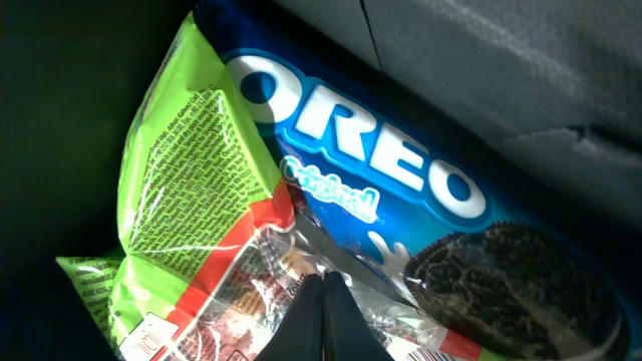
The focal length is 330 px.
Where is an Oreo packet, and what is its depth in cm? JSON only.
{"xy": [475, 262], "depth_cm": 8.0}
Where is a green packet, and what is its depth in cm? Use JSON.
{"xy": [204, 196], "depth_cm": 10.2}
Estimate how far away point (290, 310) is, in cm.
7.2
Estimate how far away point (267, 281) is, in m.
0.106
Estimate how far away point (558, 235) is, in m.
0.081
